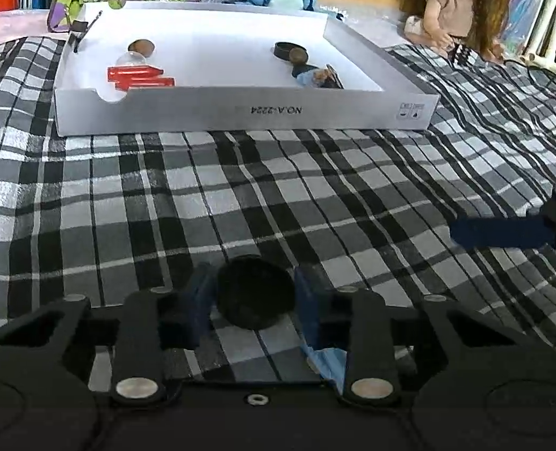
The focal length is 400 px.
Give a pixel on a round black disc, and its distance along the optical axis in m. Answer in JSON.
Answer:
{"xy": [255, 292], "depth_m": 0.166}

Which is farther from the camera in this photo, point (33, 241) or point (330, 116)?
point (330, 116)

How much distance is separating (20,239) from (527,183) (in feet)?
1.202

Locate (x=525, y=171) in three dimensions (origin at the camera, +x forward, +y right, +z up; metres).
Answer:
(0.321, 0.232, 0.043)

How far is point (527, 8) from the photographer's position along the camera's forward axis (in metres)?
0.662

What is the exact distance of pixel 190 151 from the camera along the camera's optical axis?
24.6 centimetres

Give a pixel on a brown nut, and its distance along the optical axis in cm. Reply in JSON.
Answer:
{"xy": [140, 47], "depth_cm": 32.0}

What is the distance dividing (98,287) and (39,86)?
0.643 feet

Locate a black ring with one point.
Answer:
[287,52]

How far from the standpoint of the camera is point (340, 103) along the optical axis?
284 mm

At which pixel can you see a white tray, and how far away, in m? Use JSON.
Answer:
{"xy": [238, 114], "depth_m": 0.261}

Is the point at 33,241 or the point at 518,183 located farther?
the point at 518,183

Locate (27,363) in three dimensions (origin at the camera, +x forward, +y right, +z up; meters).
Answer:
(0.060, -0.045, -0.027)

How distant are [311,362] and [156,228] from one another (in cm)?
10.0

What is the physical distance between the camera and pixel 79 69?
0.930 ft

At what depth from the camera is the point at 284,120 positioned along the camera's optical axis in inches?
10.94

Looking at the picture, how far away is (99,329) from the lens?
8.8 centimetres

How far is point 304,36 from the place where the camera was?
452 mm

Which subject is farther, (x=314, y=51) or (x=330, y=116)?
(x=314, y=51)

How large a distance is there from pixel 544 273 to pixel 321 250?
0.547 ft

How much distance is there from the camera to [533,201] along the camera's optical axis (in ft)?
0.921
